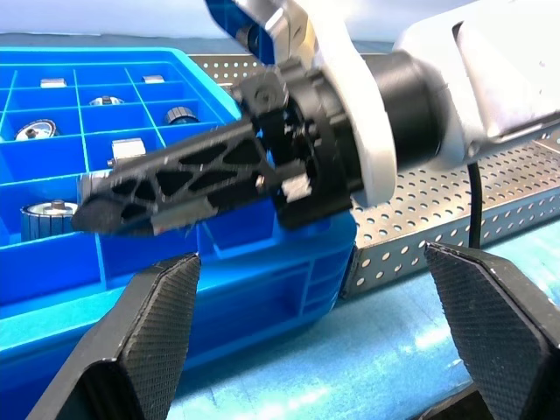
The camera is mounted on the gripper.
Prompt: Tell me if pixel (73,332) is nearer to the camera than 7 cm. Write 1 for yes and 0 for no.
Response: 0

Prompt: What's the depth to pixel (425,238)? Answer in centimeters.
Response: 21.8 cm

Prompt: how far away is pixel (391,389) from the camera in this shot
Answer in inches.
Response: 6.8 in

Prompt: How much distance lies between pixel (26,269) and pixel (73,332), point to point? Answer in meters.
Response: 0.077 m

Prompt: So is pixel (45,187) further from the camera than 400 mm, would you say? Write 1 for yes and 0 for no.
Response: 0

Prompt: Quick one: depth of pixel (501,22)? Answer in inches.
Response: 4.2 in

